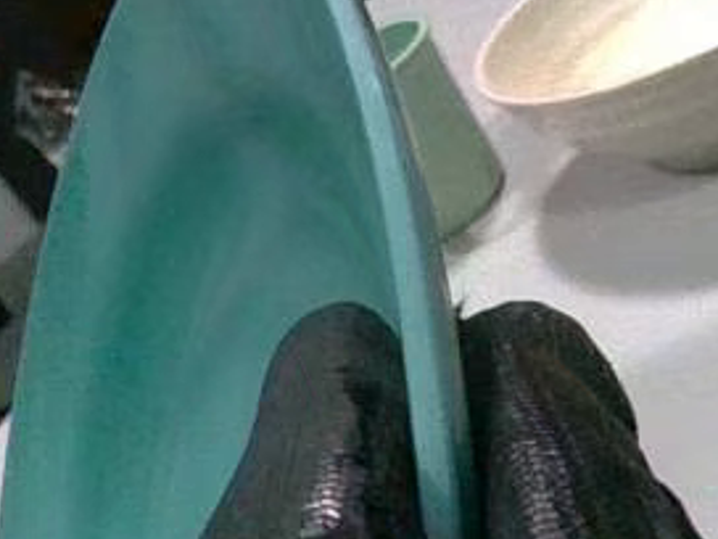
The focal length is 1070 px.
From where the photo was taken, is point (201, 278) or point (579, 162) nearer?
point (201, 278)

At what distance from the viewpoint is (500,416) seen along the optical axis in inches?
2.87

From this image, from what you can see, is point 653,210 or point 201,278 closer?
point 201,278

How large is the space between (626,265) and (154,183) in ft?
0.736

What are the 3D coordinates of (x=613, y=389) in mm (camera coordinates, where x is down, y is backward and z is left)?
(9, -80, -19)

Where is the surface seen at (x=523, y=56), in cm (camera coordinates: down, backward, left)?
(-8.7, -43.9, -6.7)

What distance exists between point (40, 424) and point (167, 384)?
3.6 centimetres

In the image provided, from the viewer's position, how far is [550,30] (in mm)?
448

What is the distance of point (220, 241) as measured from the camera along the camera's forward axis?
0.629 ft

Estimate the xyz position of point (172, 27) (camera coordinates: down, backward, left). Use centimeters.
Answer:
(-3.9, -17.1, 3.0)

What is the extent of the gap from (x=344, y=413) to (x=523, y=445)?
0.47 inches

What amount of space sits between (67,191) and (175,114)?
41 millimetres

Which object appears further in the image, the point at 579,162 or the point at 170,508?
the point at 579,162

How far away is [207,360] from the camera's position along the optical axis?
20.3 centimetres

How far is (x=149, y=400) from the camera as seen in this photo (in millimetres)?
218

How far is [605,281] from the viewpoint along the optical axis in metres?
0.380

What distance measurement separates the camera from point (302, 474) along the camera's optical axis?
67mm

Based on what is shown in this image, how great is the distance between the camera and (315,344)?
8.1 cm

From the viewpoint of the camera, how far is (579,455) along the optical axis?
6.8 cm

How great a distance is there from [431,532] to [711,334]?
283 millimetres

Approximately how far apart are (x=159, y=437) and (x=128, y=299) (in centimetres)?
2.9
